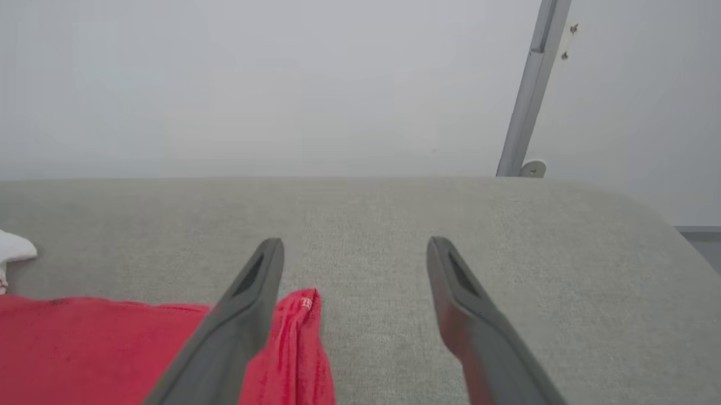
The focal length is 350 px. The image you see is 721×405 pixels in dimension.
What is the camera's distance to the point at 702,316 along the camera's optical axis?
0.269 meters

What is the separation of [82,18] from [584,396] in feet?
2.165

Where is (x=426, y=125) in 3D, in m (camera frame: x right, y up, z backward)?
(0.101, 0.117, -0.541)

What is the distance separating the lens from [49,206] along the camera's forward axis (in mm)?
377

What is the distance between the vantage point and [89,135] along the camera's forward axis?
0.544m

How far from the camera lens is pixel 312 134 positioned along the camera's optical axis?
21.62 inches

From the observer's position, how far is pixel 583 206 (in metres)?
0.381

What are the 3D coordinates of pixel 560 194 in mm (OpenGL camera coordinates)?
(221, 8, -398)

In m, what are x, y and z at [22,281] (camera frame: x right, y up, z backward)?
(-0.289, -0.068, -0.288)

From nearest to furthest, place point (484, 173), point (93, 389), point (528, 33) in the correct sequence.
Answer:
point (93, 389) → point (528, 33) → point (484, 173)

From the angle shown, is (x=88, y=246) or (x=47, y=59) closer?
(x=88, y=246)

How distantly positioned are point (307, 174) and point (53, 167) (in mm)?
439

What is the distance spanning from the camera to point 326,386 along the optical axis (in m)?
0.223

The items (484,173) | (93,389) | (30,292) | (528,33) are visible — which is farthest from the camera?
(484,173)

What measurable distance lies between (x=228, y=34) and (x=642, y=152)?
0.715 meters

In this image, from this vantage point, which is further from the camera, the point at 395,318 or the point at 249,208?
the point at 249,208

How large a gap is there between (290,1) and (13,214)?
0.404 meters

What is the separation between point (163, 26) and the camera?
447mm

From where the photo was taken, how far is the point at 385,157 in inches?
22.59

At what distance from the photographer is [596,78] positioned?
1.824ft

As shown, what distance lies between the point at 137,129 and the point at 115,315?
39.0 cm

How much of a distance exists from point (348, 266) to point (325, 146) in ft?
0.990

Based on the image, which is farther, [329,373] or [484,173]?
[484,173]
